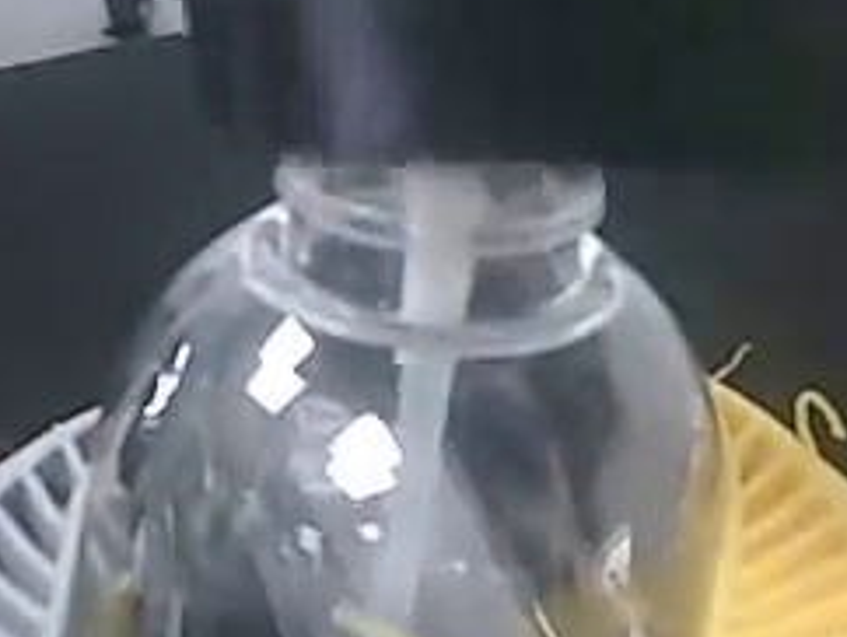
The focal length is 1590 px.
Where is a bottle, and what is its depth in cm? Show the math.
Position in the image: (313, 589)
Opposite edges: (96, 614), (701, 614)
Size in the image = 701 − 96 = 605 px
Physical size ≈ 4.0 cm
Depth = focal length × physical size ÷ size in the image = 1590 × 4.0 ÷ 605 = 10.5 cm
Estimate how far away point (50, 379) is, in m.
0.388
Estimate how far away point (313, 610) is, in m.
0.100
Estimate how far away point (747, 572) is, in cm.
10.5
